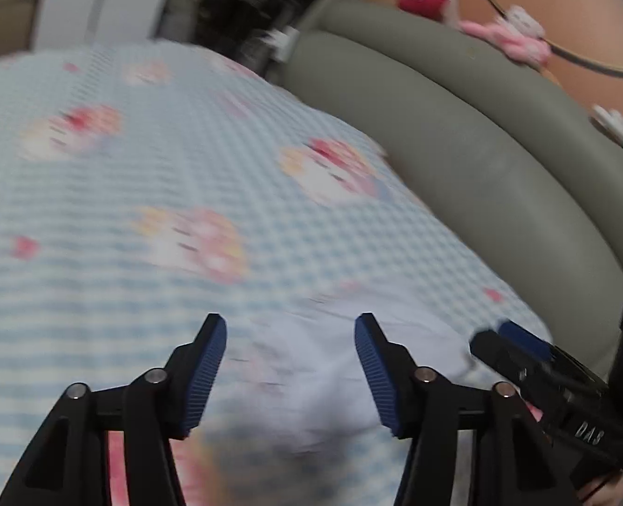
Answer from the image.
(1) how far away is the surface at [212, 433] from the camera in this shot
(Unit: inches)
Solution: ~8 inches
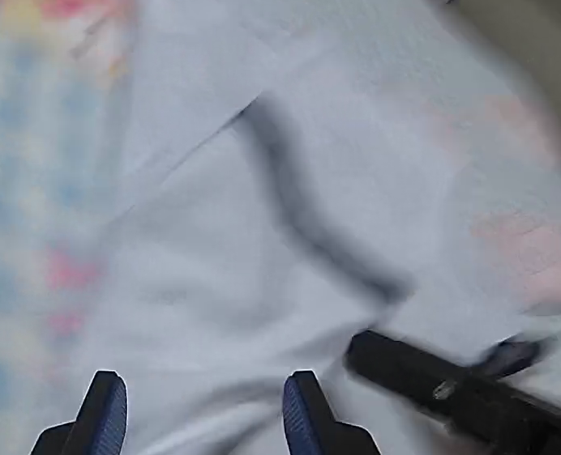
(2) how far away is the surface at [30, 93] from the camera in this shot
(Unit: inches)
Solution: ~8 inches
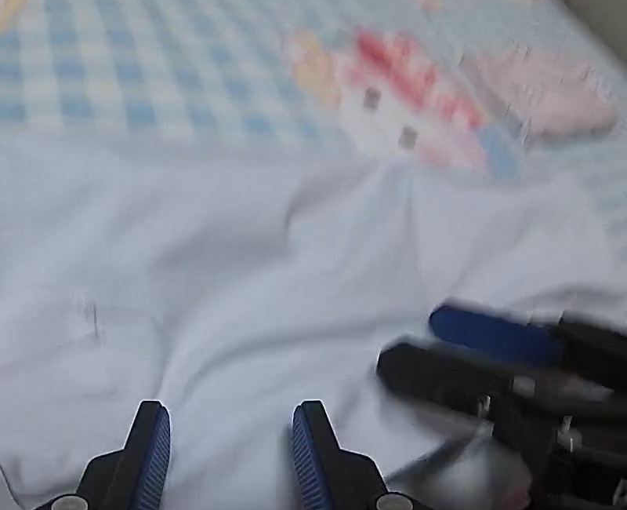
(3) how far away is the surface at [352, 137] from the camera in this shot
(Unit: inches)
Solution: ~11 inches
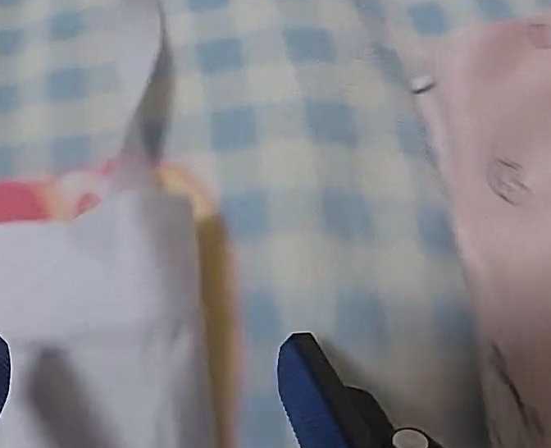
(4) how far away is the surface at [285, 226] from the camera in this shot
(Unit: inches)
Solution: ~6 inches
